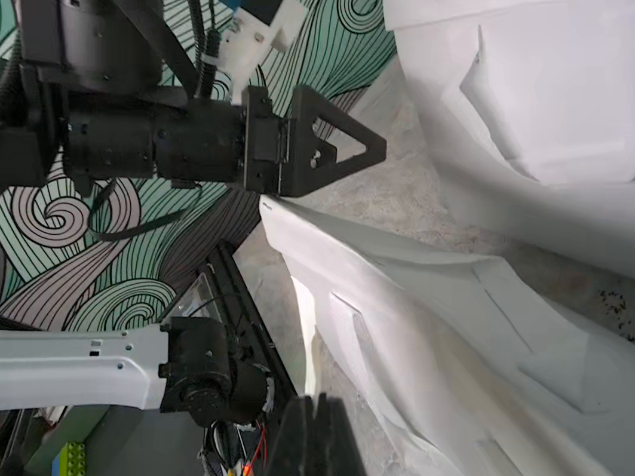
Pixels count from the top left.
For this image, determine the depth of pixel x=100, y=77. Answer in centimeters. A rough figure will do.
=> 22 centimeters.
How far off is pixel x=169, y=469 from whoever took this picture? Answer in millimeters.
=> 559 millimeters.
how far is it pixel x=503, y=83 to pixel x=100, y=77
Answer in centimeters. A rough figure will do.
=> 26 centimeters.
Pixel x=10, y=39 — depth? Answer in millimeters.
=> 470 millimeters.
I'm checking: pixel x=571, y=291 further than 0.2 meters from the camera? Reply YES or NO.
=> YES.
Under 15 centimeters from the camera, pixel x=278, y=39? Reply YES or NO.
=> NO.
